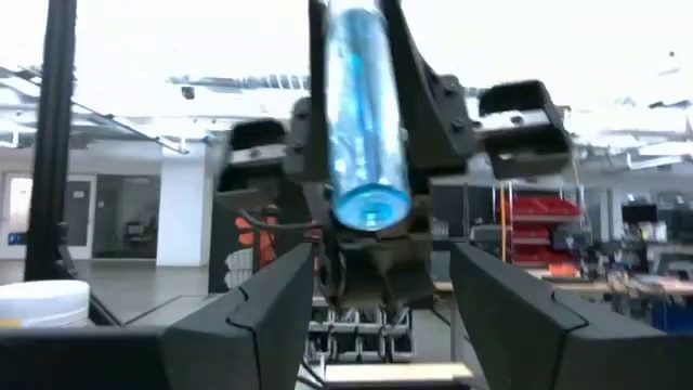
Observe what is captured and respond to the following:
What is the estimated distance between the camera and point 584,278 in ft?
7.734

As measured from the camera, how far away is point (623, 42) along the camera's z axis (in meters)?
3.382

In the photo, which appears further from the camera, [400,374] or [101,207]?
[101,207]

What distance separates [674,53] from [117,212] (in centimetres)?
702.3

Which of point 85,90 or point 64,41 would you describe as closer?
point 64,41

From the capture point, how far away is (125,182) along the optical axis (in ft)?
16.379

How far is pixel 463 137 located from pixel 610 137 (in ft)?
19.155

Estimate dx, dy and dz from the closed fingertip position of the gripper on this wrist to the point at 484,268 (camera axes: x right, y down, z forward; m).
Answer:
(0.023, -0.001, -0.025)

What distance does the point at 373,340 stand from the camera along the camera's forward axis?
7.196 ft

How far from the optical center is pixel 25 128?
4.671m

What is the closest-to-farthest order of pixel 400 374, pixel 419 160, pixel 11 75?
pixel 419 160 < pixel 400 374 < pixel 11 75

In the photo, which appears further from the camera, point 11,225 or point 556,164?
point 11,225

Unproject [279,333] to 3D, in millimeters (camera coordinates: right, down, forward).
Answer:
(-14, 28, 70)

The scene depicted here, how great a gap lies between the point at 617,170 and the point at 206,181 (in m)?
5.888

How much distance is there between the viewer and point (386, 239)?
22.0 centimetres

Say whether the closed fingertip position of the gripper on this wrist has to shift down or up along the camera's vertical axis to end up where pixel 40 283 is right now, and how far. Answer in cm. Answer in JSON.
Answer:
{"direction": "down", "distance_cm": 10.4}

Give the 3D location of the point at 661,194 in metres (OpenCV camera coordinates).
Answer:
(4.225, -0.018, 4.624)

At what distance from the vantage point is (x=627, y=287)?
2235 mm

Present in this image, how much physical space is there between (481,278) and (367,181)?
0.148ft

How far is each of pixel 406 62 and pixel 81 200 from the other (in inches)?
236.57

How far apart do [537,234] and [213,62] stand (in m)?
4.177

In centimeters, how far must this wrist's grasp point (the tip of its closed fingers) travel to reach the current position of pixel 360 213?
1.8

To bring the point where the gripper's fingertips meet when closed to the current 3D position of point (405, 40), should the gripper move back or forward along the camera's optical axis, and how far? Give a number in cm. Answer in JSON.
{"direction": "forward", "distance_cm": 3.0}

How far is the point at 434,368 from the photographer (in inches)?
28.13

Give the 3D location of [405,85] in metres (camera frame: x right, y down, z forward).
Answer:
(0.024, -0.046, 0.145)

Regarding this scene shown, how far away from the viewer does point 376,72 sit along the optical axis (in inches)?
4.86

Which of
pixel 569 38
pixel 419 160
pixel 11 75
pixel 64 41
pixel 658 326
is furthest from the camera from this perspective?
pixel 11 75
